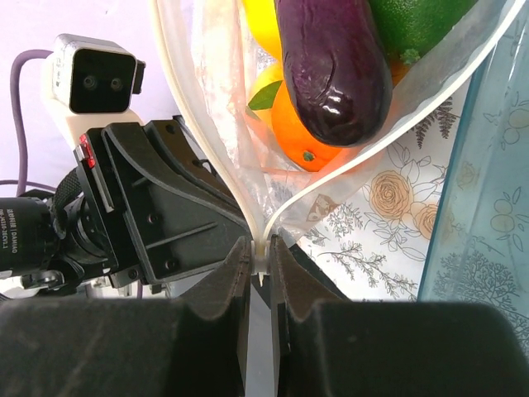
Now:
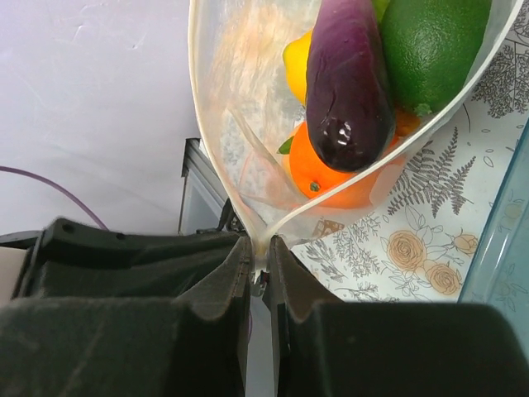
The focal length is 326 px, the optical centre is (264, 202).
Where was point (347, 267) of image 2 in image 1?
[329, 227]
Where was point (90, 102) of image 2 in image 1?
hidden
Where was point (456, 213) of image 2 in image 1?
[445, 137]
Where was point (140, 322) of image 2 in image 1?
on the gripper
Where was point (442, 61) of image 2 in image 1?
out of view
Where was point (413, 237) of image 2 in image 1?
[397, 177]
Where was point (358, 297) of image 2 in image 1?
[341, 260]
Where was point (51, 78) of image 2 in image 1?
[20, 46]
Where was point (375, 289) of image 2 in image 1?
[359, 248]
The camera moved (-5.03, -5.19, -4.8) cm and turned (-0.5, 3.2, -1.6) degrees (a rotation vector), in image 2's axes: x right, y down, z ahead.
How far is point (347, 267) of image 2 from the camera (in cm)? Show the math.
Match in image 1: (329, 227)
Lens distortion: small
With the camera's turn undone = (329, 227) rotated by (0.5, -3.2, 1.6) degrees = (310, 225)
Disparity in y = 225 - 267 = -42 px
Pixels from centre = 225 - 202 = 23 px
Depth = (focal length · move down - pixels from centre · move ahead) / disparity = (326 · (-5.19) - 23 · (-4.8)) / (-42) = (-1691.94 - (-110.4)) / (-42) = -1581.54 / (-42) = 37.7 cm
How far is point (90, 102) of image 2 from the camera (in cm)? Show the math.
Match in image 1: hidden, so can't triangulate
Estimated depth ≈ 55.7 cm
